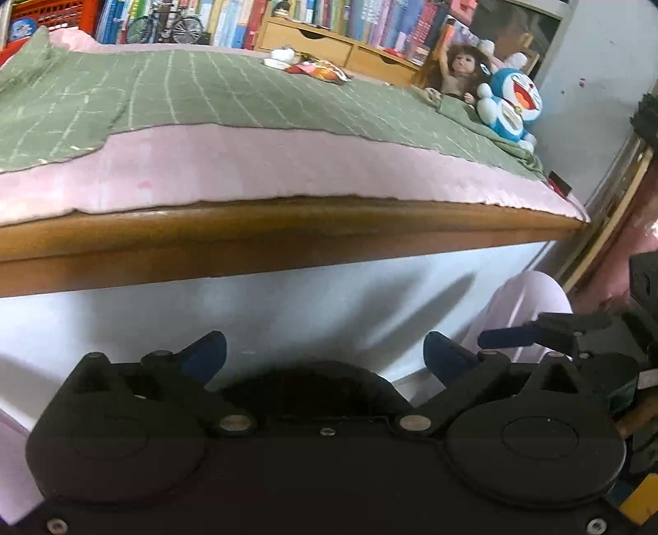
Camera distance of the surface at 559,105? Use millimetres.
Around 586 millimetres.

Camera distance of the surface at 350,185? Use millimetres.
Around 184 millimetres.

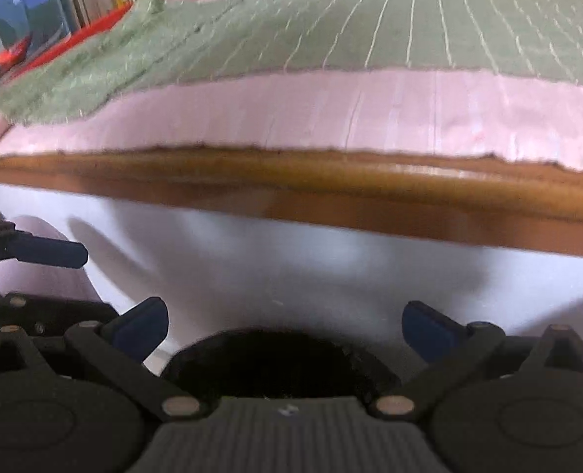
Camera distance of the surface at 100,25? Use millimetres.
Around 459 millimetres.

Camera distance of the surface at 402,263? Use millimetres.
Around 258 millimetres.

